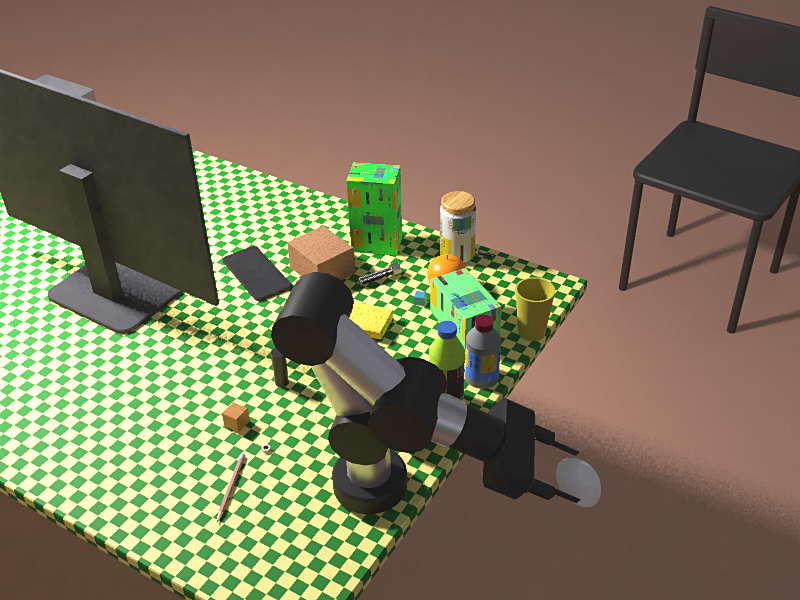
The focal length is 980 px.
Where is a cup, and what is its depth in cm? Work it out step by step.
Location: (533, 307)
Endpoints: (535, 277), (535, 340)
Apparent span = 340 − 277 = 63 px
True span ≈ 11.1 cm
Distance from the camera = focal length × true span / apparent span = 980 × 11.1 / 63 = 172.7 cm
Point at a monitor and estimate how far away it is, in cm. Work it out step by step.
Location: (106, 201)
Endpoints: (83, 98), (125, 332)
Apparent span = √((125 − 83)² + (332 − 98)²) = 238 px
True span ≈ 43.1 cm
Distance from the camera = focal length × true span / apparent span = 980 × 43.1 / 238 = 177.5 cm
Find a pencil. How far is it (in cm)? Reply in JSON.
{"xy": [230, 486], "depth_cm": 149.1}
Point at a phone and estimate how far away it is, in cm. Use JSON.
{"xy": [256, 273], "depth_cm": 190.2}
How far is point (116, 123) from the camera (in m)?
1.57
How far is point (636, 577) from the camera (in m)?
2.43
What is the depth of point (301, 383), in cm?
167.4
